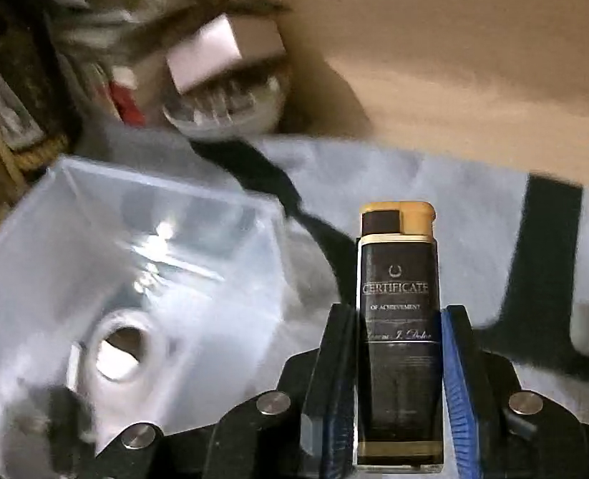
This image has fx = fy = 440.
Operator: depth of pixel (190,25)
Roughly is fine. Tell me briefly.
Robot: About 0.31 meters from the camera.
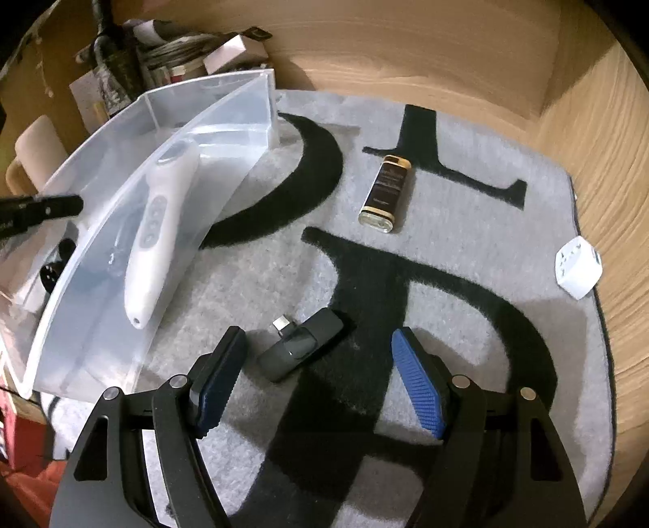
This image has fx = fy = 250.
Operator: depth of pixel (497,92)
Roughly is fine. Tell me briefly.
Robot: About 0.22 meters from the camera.
